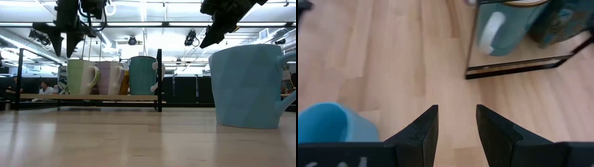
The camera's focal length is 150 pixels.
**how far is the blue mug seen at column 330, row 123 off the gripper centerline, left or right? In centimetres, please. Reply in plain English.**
Roughly 20.0 centimetres left for the blue mug seen at column 330, row 123.

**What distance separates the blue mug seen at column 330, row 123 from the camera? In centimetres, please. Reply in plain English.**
Somewhere near 24.4 centimetres.

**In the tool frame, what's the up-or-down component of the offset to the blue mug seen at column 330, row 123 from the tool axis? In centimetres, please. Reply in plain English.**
I'd say 8.9 centimetres down.

